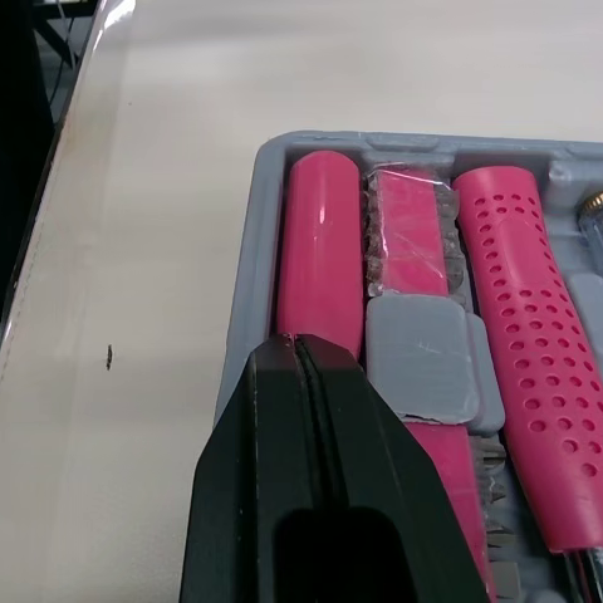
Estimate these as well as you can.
the dimpled pink handle at (523, 364) width:
21 mm
sensor-to-smooth pink handle at (318, 251) distance:
120 mm
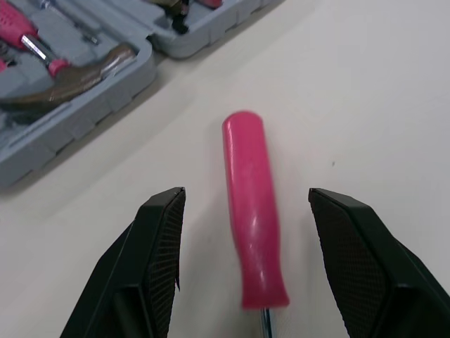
the pink handle width:
21 mm
sensor-to-pink handle distance:
115 mm
